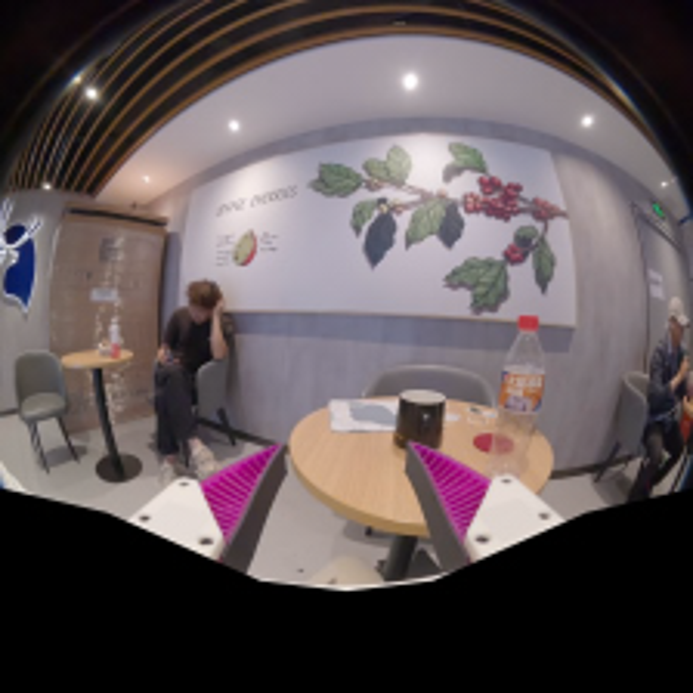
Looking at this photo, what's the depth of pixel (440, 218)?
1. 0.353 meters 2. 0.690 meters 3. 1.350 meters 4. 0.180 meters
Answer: 3. 1.350 meters
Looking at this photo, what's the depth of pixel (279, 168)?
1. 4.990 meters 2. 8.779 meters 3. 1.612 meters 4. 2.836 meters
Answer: 3. 1.612 meters
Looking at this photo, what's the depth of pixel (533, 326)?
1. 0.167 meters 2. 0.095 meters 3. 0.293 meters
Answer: 3. 0.293 meters
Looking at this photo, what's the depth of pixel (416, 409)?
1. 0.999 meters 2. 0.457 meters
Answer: 2. 0.457 meters
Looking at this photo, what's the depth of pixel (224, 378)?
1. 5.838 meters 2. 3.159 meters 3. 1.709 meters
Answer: 3. 1.709 meters
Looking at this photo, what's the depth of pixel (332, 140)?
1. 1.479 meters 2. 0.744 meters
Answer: 1. 1.479 meters
